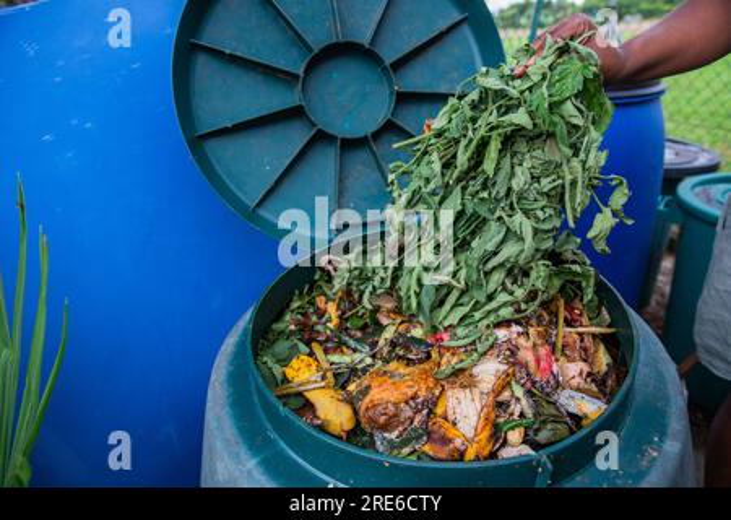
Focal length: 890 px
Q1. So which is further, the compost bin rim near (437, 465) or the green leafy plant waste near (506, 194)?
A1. The green leafy plant waste.

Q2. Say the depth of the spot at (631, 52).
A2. Approx. 127.3 cm.

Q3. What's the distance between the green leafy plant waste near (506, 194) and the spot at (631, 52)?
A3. Approx. 33.2 cm.

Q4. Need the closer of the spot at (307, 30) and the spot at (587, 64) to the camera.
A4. The spot at (587, 64).

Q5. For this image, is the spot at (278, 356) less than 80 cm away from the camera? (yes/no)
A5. No.

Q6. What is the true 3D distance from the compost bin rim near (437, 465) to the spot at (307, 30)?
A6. Approx. 65.3 cm.

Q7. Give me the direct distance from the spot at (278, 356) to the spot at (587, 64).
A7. Approx. 53.5 cm.

